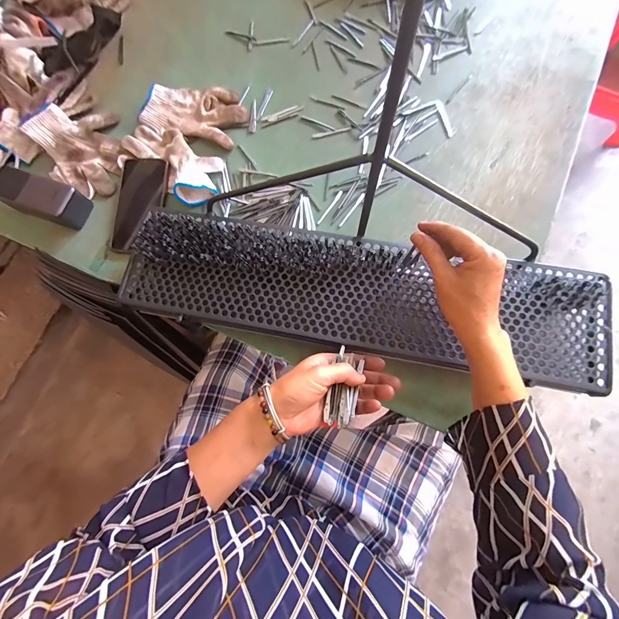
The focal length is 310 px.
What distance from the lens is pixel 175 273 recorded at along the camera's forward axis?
1.387 feet

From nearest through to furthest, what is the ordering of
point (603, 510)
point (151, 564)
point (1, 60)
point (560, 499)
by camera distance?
point (151, 564) < point (560, 499) < point (1, 60) < point (603, 510)

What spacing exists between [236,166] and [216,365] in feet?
1.104

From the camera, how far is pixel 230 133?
21.42 inches

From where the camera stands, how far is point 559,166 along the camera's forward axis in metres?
0.498

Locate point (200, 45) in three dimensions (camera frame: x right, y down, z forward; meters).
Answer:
(-0.204, -0.494, 0.589)

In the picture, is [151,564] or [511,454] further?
[511,454]

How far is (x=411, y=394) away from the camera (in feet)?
1.466

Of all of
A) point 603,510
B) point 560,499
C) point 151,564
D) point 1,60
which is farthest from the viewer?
point 603,510

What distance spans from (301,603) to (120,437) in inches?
43.12

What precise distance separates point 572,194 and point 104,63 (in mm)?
1474

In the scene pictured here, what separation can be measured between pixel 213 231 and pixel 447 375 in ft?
1.210

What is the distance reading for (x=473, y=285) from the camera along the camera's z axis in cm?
30.2

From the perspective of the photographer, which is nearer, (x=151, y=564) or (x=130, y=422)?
(x=151, y=564)

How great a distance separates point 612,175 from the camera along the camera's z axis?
1362 millimetres

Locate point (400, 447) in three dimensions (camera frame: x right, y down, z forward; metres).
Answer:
(0.140, 0.212, 0.484)

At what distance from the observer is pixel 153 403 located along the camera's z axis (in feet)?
3.736

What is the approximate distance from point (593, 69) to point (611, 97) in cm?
92.0

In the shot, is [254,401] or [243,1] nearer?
[254,401]

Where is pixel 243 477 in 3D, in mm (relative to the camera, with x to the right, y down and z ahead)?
(-67, 172, 323)

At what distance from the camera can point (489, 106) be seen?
0.531 meters

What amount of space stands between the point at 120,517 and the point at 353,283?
34.4 centimetres

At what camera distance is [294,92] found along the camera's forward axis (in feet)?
1.837
